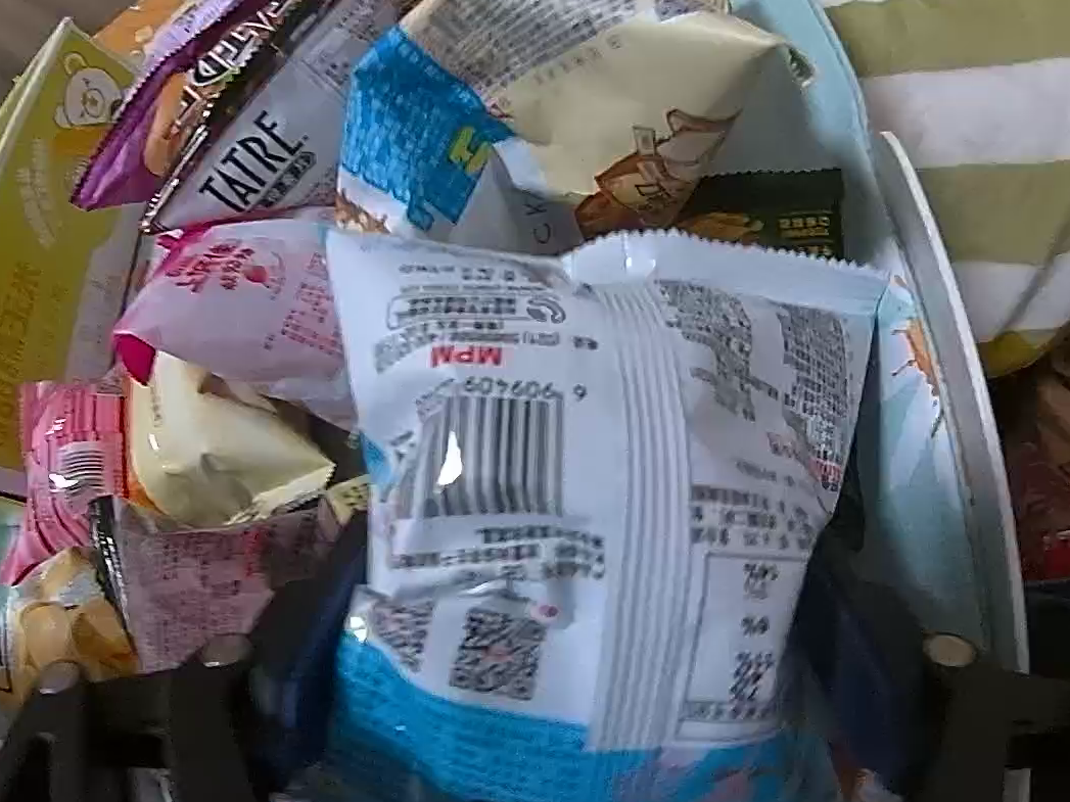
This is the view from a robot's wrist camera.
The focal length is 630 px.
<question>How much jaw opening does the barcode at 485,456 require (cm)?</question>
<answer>2.0 cm.</answer>
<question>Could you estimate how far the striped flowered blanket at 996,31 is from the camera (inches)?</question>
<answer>13.1 in.</answer>
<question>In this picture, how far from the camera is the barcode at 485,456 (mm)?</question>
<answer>81 mm.</answer>
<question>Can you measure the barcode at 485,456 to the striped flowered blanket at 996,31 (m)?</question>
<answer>0.475 m.</answer>
